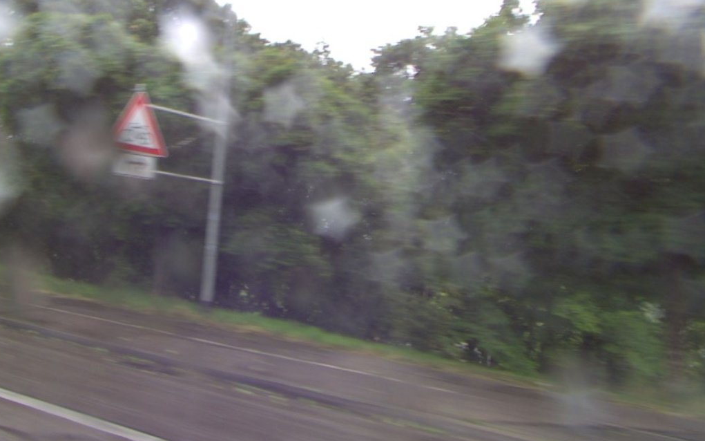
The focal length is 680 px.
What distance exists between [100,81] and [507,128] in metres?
8.07

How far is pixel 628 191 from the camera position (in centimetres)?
999

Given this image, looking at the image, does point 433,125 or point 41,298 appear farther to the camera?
point 41,298

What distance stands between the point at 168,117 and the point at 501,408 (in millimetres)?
7890

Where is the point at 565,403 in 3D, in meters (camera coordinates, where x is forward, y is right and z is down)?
(9.36, 2.78, 2.33)

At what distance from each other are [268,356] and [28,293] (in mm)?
7008

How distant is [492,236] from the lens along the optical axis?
1156 centimetres

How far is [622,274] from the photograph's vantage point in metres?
10.8

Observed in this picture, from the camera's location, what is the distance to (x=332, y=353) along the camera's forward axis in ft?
36.3

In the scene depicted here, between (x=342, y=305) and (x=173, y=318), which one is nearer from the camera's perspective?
(x=173, y=318)

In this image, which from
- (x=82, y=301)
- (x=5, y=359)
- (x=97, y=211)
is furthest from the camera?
(x=97, y=211)

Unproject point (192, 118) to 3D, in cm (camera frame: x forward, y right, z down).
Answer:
(1405, -334, -205)

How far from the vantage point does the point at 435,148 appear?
38.4 feet

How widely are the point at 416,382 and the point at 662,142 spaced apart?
438 cm

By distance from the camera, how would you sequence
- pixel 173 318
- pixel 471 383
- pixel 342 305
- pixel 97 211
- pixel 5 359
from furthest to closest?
pixel 342 305, pixel 97 211, pixel 173 318, pixel 471 383, pixel 5 359

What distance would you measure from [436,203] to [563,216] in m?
2.31

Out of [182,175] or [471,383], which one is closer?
[471,383]

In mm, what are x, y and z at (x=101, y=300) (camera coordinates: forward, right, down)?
(13596, -5237, 1590)

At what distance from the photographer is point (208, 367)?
8.75m

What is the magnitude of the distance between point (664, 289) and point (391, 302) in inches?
272

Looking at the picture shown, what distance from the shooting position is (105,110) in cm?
1314

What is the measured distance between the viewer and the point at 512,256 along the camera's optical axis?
1257 centimetres

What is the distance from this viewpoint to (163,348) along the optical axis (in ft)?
31.1
